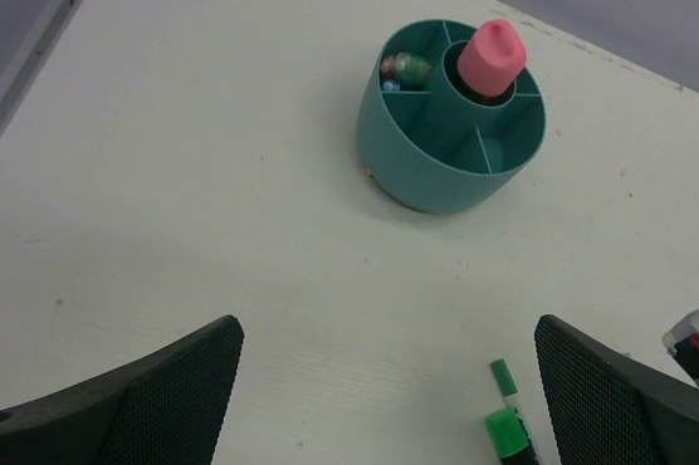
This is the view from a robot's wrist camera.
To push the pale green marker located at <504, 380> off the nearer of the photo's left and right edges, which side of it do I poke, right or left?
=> Left
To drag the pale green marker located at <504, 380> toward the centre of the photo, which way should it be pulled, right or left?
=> Left
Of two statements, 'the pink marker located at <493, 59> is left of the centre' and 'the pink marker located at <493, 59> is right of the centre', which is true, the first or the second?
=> The second
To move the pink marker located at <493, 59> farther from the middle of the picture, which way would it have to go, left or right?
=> Right
